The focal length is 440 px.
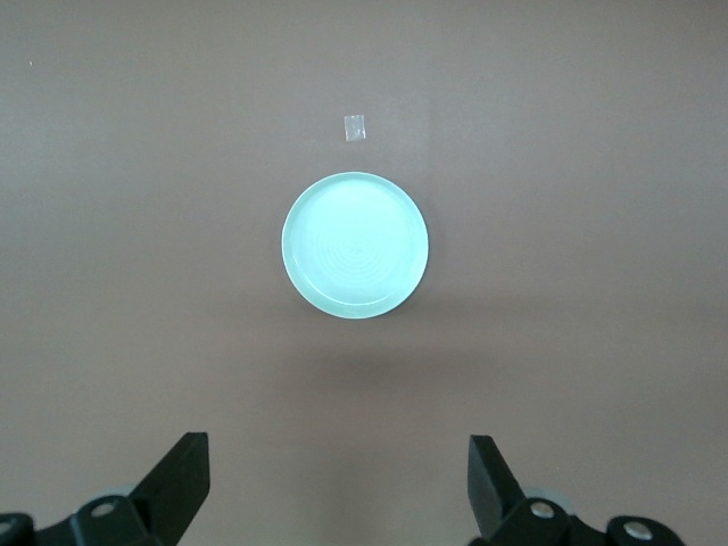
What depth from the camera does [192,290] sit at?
1.952 feet

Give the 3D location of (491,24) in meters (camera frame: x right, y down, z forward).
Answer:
(0.145, -0.295, 0.509)

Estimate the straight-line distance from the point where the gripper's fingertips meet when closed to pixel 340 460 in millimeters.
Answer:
498

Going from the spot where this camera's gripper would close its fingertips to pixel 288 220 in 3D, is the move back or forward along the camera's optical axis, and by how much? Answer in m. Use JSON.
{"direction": "forward", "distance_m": 0.394}

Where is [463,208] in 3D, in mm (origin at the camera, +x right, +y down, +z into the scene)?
(119, -86, 549)

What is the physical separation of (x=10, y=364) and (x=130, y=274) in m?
0.237

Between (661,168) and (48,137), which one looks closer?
(661,168)

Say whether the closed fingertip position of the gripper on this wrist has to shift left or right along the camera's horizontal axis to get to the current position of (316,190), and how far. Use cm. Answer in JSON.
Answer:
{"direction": "left", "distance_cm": 5.4}

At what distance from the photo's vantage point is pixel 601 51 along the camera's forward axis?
505mm

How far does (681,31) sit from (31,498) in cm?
108.4

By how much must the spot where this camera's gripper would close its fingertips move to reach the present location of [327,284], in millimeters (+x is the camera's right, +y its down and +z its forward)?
(-43, -53, 414)

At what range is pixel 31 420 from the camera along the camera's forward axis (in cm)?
64.9

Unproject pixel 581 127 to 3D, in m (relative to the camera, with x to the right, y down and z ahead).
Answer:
(0.255, -0.179, 0.521)

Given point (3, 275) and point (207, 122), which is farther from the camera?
point (3, 275)

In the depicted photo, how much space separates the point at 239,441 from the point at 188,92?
1.562ft

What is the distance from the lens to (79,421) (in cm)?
64.4

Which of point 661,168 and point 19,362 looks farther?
point 19,362

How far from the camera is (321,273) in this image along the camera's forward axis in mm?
576

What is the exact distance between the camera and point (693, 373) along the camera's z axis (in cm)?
56.1

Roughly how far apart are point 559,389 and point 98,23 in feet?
2.458

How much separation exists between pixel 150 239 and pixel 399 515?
0.519 meters

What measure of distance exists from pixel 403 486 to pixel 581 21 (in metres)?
0.633

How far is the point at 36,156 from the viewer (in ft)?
1.898

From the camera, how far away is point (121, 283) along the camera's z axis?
60.1 centimetres

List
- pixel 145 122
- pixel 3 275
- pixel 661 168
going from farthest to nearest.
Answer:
pixel 3 275
pixel 145 122
pixel 661 168

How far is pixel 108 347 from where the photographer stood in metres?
0.619

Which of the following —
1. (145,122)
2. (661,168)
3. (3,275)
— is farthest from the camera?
(3,275)
